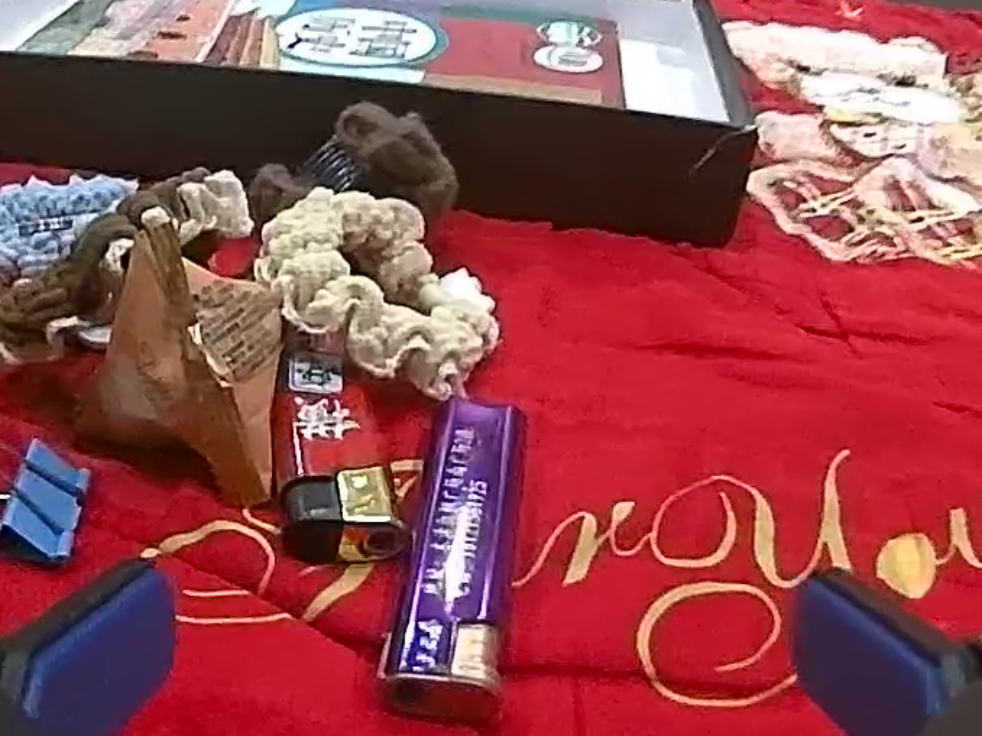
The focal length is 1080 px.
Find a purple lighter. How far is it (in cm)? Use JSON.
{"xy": [437, 671], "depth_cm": 17.8}
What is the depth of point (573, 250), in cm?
32.9
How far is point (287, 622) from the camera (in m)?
0.196
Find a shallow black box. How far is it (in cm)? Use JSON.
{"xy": [558, 162], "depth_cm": 33.2}
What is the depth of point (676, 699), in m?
0.189
